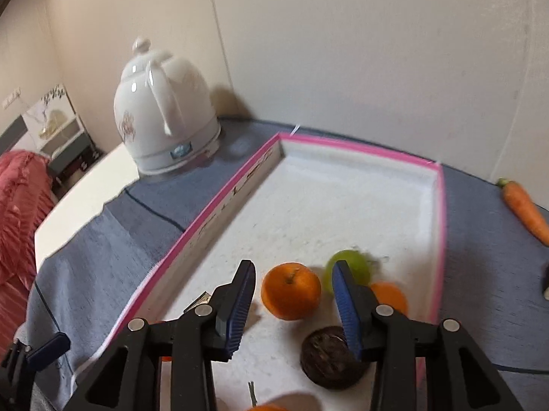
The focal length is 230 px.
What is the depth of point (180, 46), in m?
0.32
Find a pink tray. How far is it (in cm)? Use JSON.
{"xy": [438, 242], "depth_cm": 14.7}
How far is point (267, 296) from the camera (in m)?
0.13
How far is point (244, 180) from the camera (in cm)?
23.1
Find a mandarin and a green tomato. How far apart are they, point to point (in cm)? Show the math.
Mandarin: pixel (290, 290), depth ~ 13.2 cm
Green tomato: pixel (359, 264), depth ~ 14.9 cm
Difference across the image ~ 4.8 cm
Depth difference = 14.9 - 13.2 = 1.7 cm
Total distance = sqrt(difference across the image**2 + depth difference**2) = sqrt(4.8**2 + 1.7**2) = 5.1 cm
